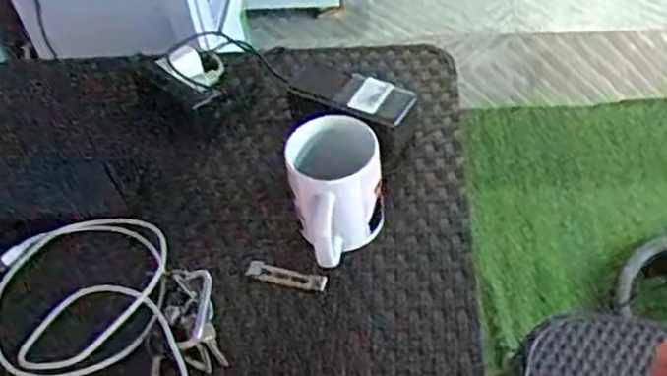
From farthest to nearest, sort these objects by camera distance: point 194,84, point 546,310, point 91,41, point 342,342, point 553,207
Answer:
point 553,207 → point 546,310 → point 91,41 → point 194,84 → point 342,342

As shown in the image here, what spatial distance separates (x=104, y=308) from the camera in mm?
629

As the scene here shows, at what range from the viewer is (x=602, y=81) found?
163.6 cm

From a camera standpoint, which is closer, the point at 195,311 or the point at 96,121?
the point at 195,311

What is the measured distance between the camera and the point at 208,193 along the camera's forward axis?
2.337ft

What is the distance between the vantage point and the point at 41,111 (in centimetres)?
71.3

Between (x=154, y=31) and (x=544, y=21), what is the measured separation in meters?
0.870

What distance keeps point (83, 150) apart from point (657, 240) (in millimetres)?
1171

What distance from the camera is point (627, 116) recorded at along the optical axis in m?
1.670

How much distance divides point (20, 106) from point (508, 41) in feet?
3.832

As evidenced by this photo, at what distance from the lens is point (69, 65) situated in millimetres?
831

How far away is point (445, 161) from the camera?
72.1 cm

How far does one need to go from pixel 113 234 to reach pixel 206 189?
0.099 m

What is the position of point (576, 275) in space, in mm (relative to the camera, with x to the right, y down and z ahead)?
(481, 173, 1416)

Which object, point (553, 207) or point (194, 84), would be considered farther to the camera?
point (553, 207)

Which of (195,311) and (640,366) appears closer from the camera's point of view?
(195,311)

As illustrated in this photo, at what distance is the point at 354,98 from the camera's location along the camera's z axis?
70.4 cm

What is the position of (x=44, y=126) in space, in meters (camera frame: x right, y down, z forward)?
(-0.286, -0.061, 0.707)

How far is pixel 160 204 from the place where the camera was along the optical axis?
2.278ft

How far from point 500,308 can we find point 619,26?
695 mm

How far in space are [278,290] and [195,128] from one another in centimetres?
22.3

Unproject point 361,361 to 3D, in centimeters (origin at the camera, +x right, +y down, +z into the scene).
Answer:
(2.3, 14.1, 57.9)

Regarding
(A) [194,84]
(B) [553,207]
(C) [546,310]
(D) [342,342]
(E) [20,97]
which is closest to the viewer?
(D) [342,342]
